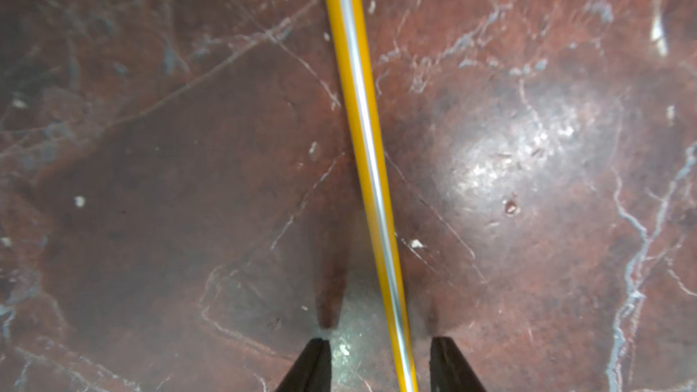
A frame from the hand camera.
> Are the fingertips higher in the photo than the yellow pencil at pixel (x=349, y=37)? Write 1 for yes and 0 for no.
0
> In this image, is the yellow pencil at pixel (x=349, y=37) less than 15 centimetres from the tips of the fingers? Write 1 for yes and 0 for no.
1
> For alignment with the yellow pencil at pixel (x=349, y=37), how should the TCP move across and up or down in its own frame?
0.7 centimetres left; 8.9 centimetres up
